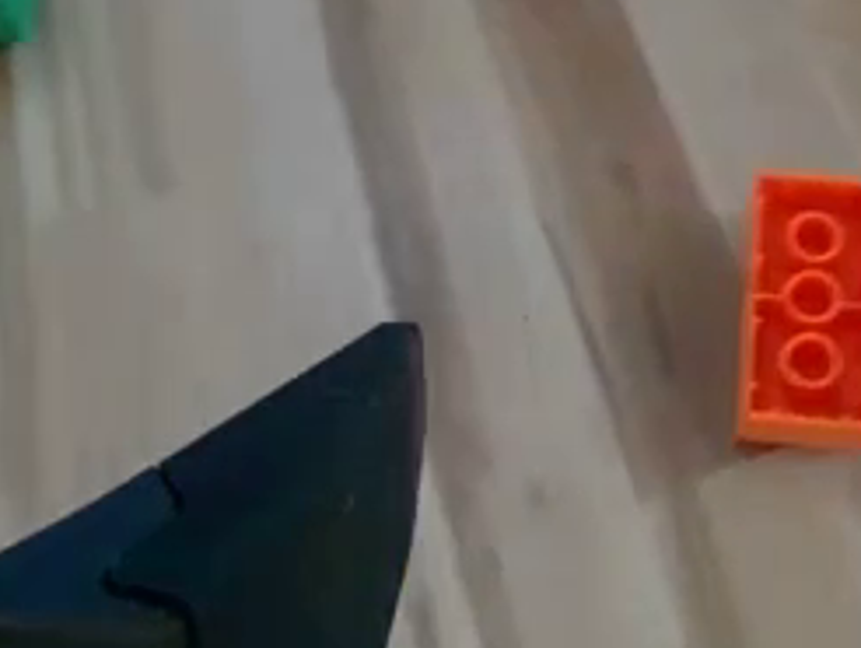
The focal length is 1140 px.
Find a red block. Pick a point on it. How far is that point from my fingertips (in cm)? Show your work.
Where the fingertips would meet: at (705, 364), depth ≈ 10.9 cm
Red block: at (810, 306), depth ≈ 27.7 cm
Forward = object depth - fingertip depth = 27.7 - 10.9 = 16.8 cm
Right of the fingertips ≈ 4.2 cm
Down from the fingertips ≈ 1.5 cm
Total distance = √(forward² + right² + down²) = √(16.8² + 4.2² + 1.5²) = 17.4 cm
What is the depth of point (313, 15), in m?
0.34
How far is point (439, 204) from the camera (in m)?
0.30
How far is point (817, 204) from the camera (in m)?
0.29
